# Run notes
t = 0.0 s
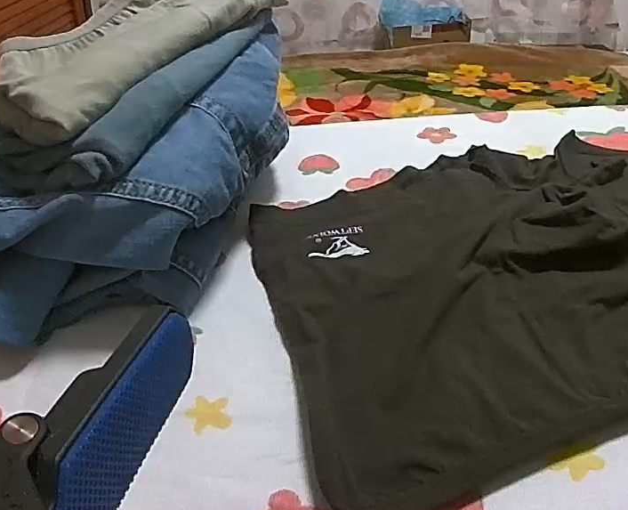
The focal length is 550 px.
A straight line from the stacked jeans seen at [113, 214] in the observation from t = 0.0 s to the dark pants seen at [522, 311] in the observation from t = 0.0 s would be 0.23 m long.
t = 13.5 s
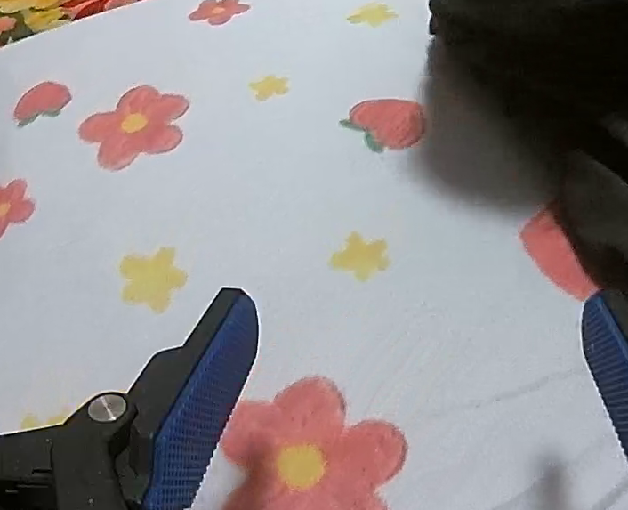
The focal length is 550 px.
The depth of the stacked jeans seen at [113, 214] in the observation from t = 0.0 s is 0.28 m.
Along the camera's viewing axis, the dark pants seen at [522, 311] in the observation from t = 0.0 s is 0.29 m out.
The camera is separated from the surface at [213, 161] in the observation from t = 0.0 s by 0.31 m.
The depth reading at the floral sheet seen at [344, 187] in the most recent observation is 0.20 m.
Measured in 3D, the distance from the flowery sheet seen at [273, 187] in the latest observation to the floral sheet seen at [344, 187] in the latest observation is 0.03 m.
